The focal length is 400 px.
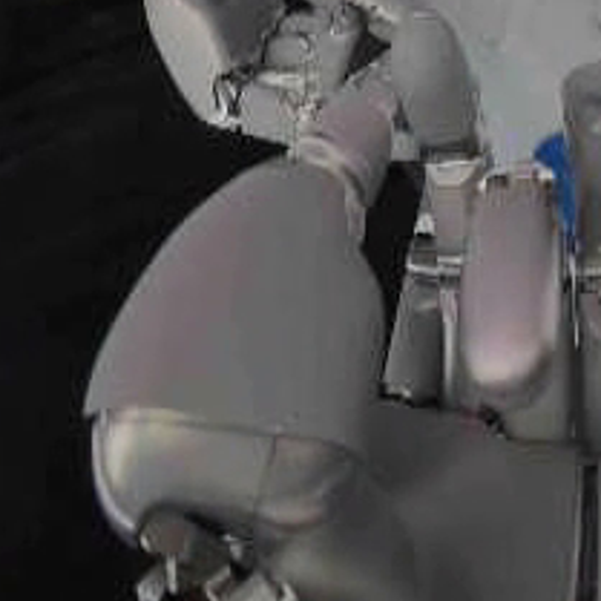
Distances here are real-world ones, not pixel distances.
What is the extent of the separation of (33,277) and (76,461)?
0.44 meters

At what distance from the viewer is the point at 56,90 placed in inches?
52.22

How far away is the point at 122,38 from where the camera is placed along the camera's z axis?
52.03 inches

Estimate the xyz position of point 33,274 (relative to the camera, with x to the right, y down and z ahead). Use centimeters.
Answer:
(-69.1, -1.8, 92.4)

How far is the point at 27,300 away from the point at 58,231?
172mm

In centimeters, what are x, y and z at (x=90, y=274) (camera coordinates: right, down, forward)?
(-49.8, -2.8, 89.3)

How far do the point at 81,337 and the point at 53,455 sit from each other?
21.1cm

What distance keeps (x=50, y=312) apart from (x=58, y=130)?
0.61 m

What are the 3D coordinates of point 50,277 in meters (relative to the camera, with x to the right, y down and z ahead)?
(-0.626, -0.016, 0.910)

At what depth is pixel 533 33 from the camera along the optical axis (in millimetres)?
176

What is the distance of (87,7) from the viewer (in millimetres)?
1174

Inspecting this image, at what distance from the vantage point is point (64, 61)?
136.0 cm

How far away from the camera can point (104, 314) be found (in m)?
0.84

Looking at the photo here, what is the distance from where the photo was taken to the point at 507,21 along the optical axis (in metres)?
0.19

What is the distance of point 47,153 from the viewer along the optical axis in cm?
114.2

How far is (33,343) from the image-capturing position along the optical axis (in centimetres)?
82.8
